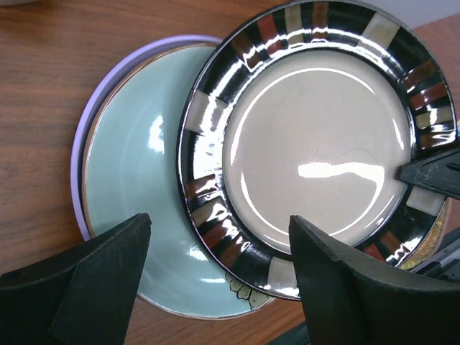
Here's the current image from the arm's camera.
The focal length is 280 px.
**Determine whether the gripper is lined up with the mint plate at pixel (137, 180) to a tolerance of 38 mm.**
No

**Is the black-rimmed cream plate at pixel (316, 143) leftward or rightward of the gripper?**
Hmm, right.

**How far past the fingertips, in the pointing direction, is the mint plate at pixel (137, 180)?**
Around 0.029 m to go.

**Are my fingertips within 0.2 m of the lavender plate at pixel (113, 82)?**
Yes

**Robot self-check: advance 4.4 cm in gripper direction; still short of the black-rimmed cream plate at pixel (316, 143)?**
Yes

